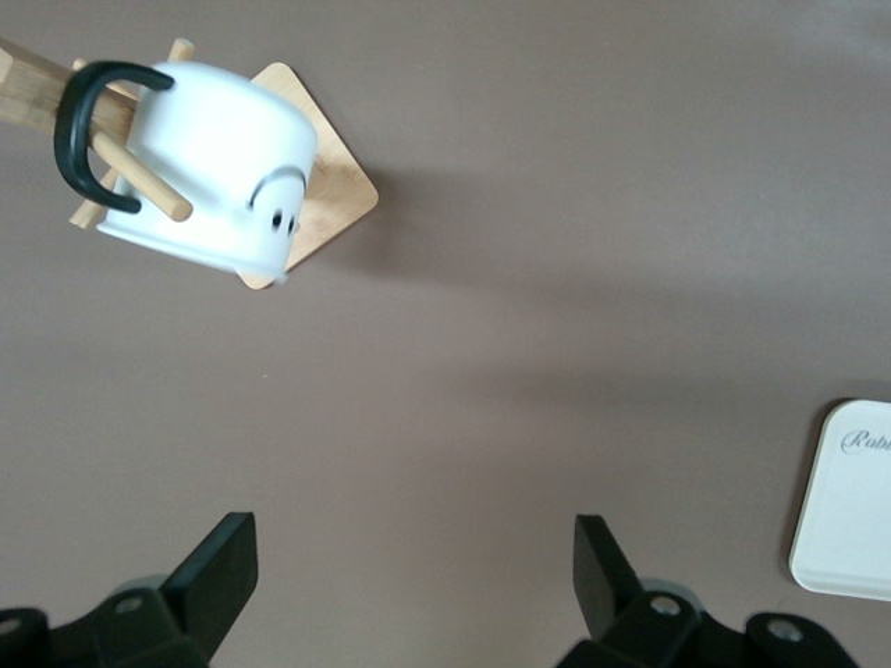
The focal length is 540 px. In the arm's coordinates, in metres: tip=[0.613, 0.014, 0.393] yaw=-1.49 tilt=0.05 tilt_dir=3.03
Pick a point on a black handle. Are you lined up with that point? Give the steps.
Black handle: at (88, 82)
Spot straight below the gripper: (443, 348)
Offset right in the picture ≈ -0.134 m
Offset up in the picture ≈ 0.161 m
Picture right, in the arm's axes = (cos(yaw), sin(yaw)) = (cos(-1.49), sin(-1.49)) = (0.081, -0.997)
Picture up, in the arm's axes = (-sin(yaw), cos(yaw)) = (0.997, 0.081)
Move = offset right * picture right + offset up * picture up = -0.134 * (0.081, -0.997) + 0.161 * (0.997, 0.081) = (0.150, 0.147) m
Target = tip + move = (0.613, 0.014) + (0.150, 0.147) = (0.763, 0.161) m
Distance to move = sqrt(0.150^2 + 0.147^2) = 0.210 m
Lined up (within 0.02 m)? 0.210 >= 0.02, so no
